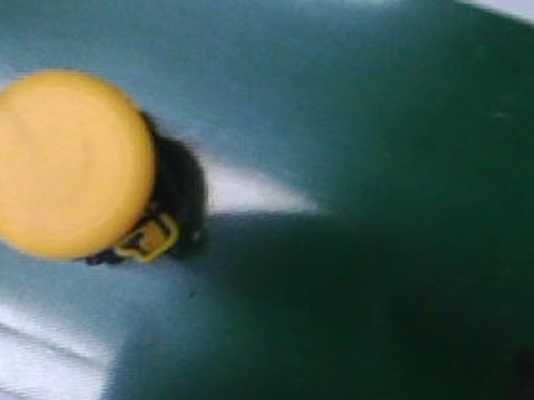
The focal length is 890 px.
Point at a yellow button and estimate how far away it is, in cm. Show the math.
Pixel: (60, 152)
Endpoints: (60, 71), (60, 257)
Apparent size = 257 - 71 = 186 px
Real size: about 2.5 cm
Depth = focal length * real size / apparent size = 890 * 2.5 / 186 = 12.0 cm
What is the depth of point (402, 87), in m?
0.239
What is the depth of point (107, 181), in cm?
12.1
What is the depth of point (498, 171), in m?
0.237
